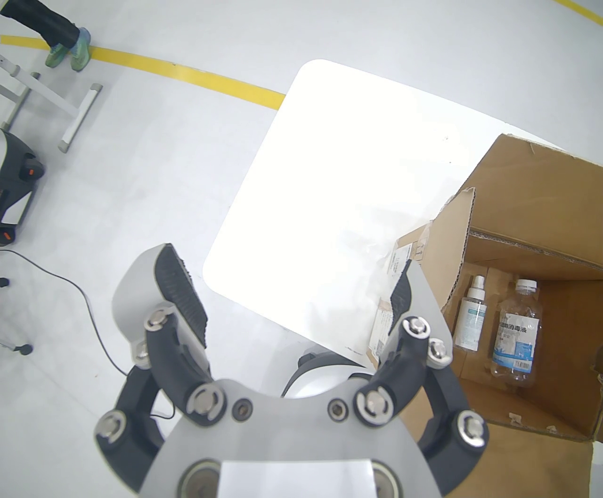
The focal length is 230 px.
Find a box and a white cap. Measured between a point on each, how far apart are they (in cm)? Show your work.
Box: at (526, 215), depth ≈ 25.1 cm
White cap: at (476, 291), depth ≈ 39.8 cm
Difference across the image ≈ 12.9 cm
Depth difference = 39.8 - 25.1 = 14.7 cm
Total distance = √(difference across the image² + depth difference²) = √(12.9² + 14.7²) = 19.6 cm
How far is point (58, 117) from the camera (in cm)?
130.3
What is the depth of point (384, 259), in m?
0.453
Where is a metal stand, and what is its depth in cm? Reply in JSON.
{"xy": [78, 113], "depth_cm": 124.5}
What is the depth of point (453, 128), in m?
0.464
